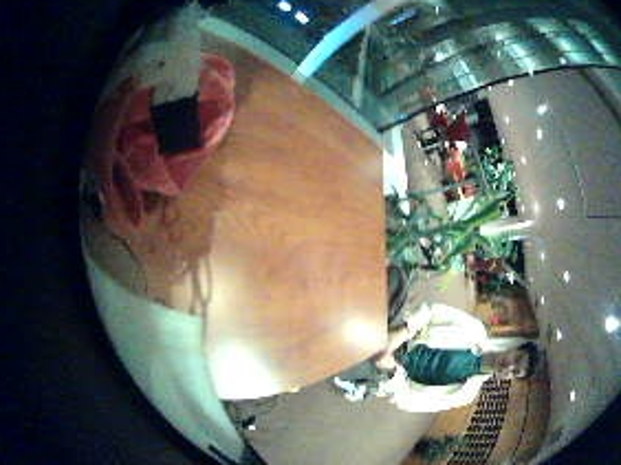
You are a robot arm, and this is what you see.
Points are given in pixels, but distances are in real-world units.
- Please give distance of the spot at pixel [265, 252] from the spot at pixel [302, 316].
- Around 0.121 m, point to point.
- Give me the range from the camera to the spot at pixel [265, 252].
- It's about 0.263 m away.
- Distance of the spot at pixel [346, 258] relative to the spot at pixel [430, 252]?
- 0.748 m
- Give the depth of the spot at pixel [346, 258] relative to the camera.
- I'd say 0.344 m.
- Estimate how far from the lens the spot at pixel [267, 84] is.
- Close to 0.270 m.
- Find the depth of the spot at pixel [373, 320].
- It's roughly 0.360 m from the lens.
- What is the true 3D distance from the spot at pixel [373, 320] to the spot at pixel [351, 212]?
- Looks like 0.264 m.
- Figure out whether the spot at pixel [351, 212] or the spot at pixel [430, 252] is nearer the camera.
- The spot at pixel [351, 212], it seems.
